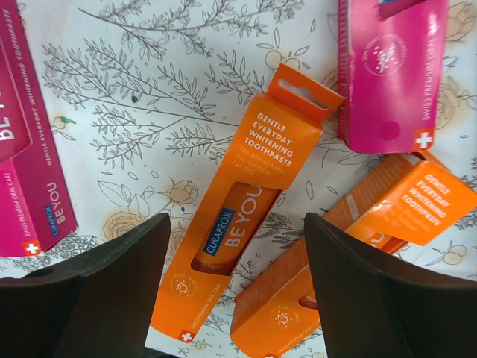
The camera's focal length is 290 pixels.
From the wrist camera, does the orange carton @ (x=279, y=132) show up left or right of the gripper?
right
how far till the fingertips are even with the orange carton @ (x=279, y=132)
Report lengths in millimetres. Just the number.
25
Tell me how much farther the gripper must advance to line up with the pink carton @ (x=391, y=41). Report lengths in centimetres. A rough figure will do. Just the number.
4
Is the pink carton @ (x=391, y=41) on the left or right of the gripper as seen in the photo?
right
